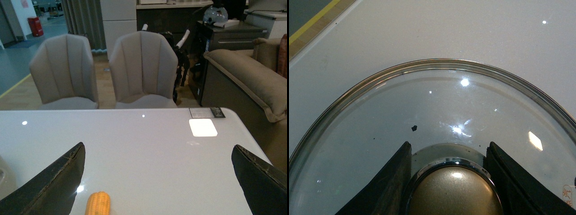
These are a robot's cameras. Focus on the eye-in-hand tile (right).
Prompt: Which is closest to the camera between the spot at pixel (x=334, y=132) and the spot at pixel (x=493, y=10)?
Response: The spot at pixel (x=334, y=132)

Prompt: How far are the spot at pixel (x=545, y=17) and the spot at pixel (x=493, y=10) from each other?
Response: About 0.063 metres

Prompt: Less than 0.029 metres from the camera: is that where the spot at pixel (x=463, y=203) is?
Response: No

Prompt: How far do you reckon the spot at pixel (x=563, y=34) is from the spot at pixel (x=307, y=150)?
Response: About 0.286 metres

